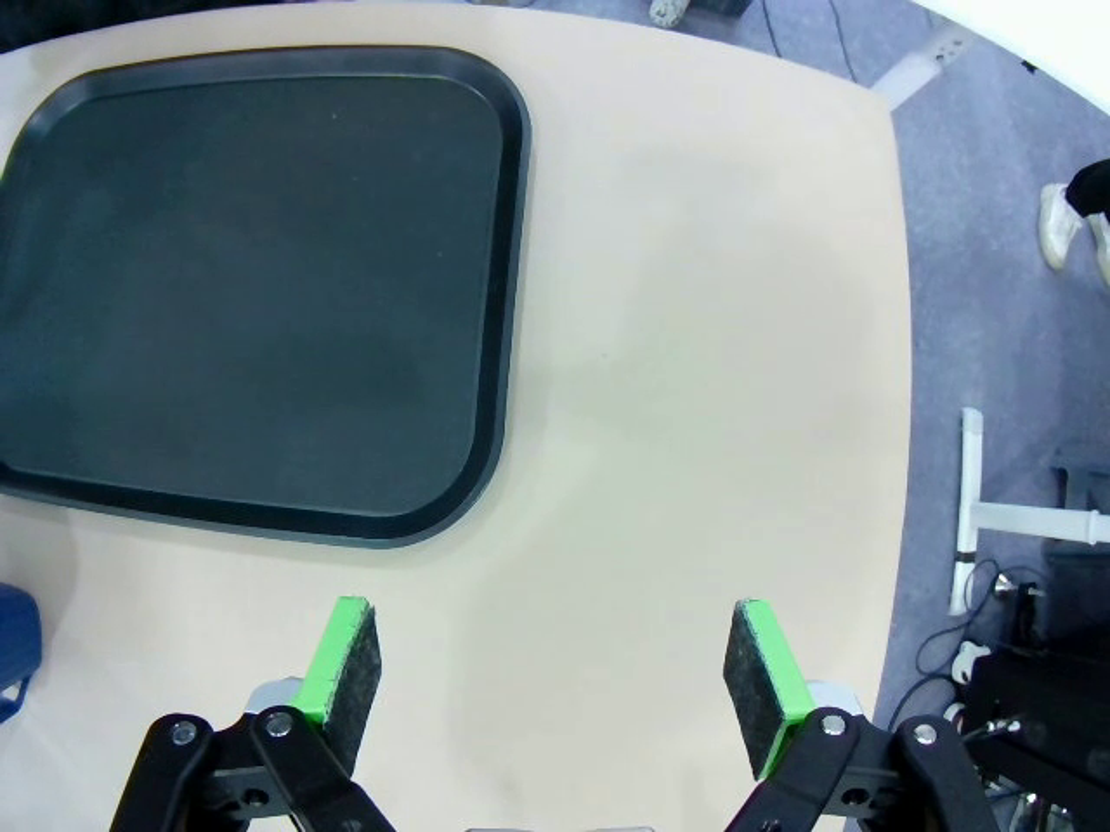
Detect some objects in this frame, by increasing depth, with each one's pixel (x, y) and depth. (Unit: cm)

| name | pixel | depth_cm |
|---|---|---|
| black plastic tray | [266, 292] | 29.4 |
| white metal table leg | [944, 44] | 52.2 |
| white metal table leg | [975, 515] | 123.7 |
| white shoe | [1058, 222] | 128.4 |

